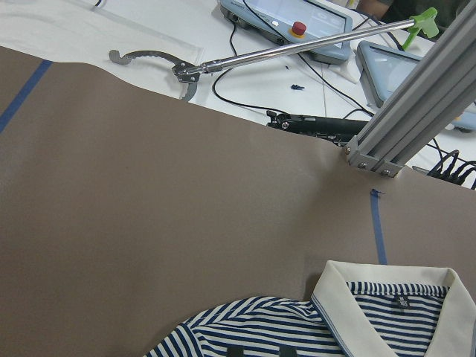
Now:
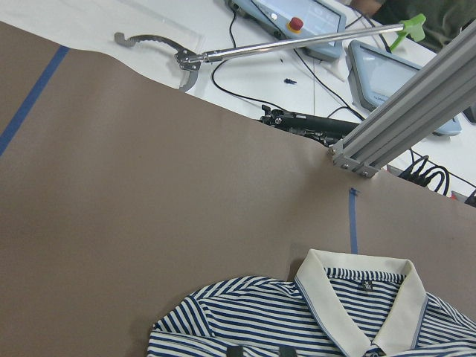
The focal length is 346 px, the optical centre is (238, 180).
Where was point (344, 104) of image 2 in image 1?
[358, 106]
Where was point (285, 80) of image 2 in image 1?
[291, 86]
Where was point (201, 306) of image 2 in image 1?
[196, 336]
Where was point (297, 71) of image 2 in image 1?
[305, 77]
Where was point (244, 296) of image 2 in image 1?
[250, 321]
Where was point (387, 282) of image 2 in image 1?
[426, 297]
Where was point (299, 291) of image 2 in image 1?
[317, 312]
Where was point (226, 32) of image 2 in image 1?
[226, 43]
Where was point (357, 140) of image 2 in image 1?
[372, 135]
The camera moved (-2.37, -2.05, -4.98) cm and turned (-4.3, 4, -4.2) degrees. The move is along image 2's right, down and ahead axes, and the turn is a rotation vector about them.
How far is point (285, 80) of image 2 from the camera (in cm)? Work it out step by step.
In image 1: (291, 86)
Lens distortion: small
Corrected for the turn = (291, 86) rotated by (4.3, -4, 4.2) degrees = (275, 62)
Disparity in y = 62 - 80 = -18 px
Pixels from centre = 62 - 180 = -118 px
Depth = (focal length * move down - pixels from centre * move ahead) / disparity = (346 * (-2.05) - (-118) * (-4.98)) / (-18) = (-709.3 - 587.64) / (-18) = -1296.94 / (-18) = 72.1 cm
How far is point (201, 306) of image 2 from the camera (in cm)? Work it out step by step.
In image 1: (196, 336)
Lens distortion: small
Corrected for the turn = (196, 336) rotated by (4.3, -4, 4.2) degrees = (163, 303)
Disparity in x = 163 - 201 = -38 px
Pixels from centre = 163 - 238 = -75 px
Depth = (focal length * move right - pixels from centre * move ahead) / disparity = (346 * (-2.37) - (-75) * (-4.98)) / (-38) = (-820.02 - 373.5) / (-38) = -1193.52 / (-38) = 31.4 cm
